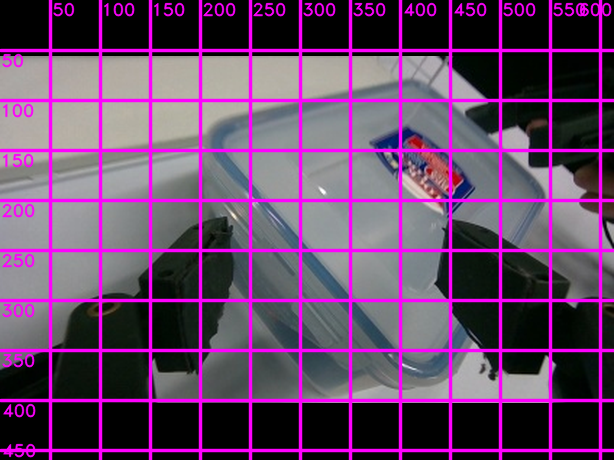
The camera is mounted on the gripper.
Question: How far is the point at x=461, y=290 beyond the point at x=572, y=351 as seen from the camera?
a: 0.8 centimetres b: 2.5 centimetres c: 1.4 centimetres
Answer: b

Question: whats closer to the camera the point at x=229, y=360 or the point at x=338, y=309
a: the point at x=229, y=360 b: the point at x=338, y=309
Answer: b

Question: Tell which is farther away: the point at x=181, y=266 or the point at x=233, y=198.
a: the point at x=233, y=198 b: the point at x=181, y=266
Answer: a

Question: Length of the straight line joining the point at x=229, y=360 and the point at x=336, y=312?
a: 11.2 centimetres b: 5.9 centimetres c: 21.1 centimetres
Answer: b

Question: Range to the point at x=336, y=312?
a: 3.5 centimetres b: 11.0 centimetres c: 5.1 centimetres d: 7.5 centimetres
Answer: b

